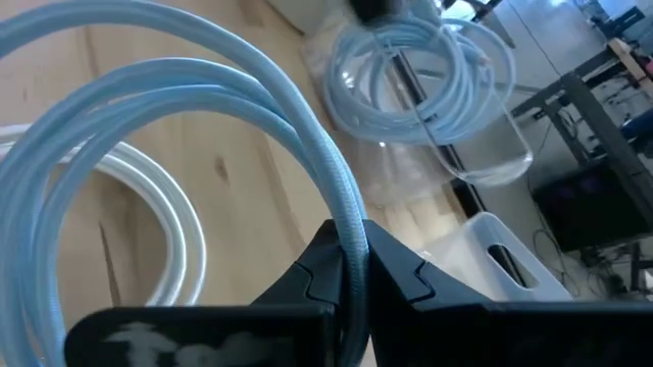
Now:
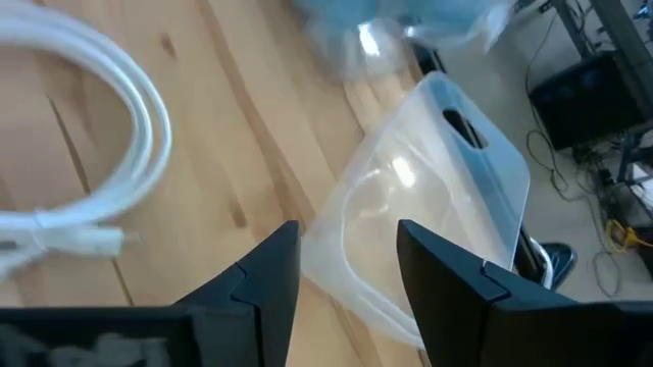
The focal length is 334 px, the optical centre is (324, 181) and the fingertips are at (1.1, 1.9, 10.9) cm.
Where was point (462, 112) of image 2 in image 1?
[508, 250]
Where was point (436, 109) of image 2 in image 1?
[479, 247]
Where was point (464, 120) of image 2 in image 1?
[510, 257]
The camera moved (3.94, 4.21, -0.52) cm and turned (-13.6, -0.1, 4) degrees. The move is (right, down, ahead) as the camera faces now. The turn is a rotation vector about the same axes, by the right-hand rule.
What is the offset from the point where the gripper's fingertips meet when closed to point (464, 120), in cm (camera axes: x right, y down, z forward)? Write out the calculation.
Match in image 1: (510, 257)
Lens distortion: small
Corrected for the turn = (510, 257) rotated by (13.6, 0.1, -4) degrees = (509, 164)
Shift in x = 509 − 464 = 45 px
Pixels from centre = 509 − 324 = 185 px
Depth = (focal length × move right − pixels from centre × move ahead) / shift = (334 × 3.94 − 185 × (-0.52)) / 45 = (1315.96 − (-96.2)) / 45 = 1412.16 / 45 = 31.4 cm
Right of the camera ≈ 13.3 cm
Down from the camera ≈ -5.8 cm
Offset = (right, down, depth) − fingertips = (13.3, -5.8, 31.4) − (1.1, 1.9, 10.9) = (12.2, -7.7, 20.5) cm
Is that point where the fingertips would close? no
